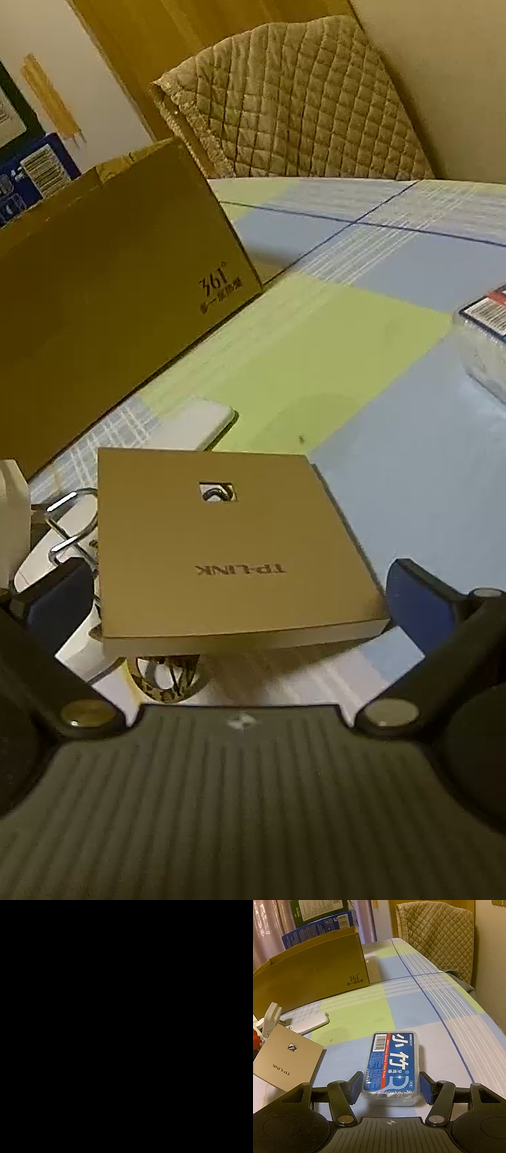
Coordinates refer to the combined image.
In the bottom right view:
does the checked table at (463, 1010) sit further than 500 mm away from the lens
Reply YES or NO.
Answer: NO
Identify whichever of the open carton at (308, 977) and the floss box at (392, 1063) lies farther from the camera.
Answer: the open carton
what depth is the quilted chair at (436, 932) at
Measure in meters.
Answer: approx. 0.616 m
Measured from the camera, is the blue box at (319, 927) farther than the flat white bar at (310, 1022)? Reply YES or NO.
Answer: YES
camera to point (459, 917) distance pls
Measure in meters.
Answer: approx. 0.559 m
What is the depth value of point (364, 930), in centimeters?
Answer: approx. 130.1 cm
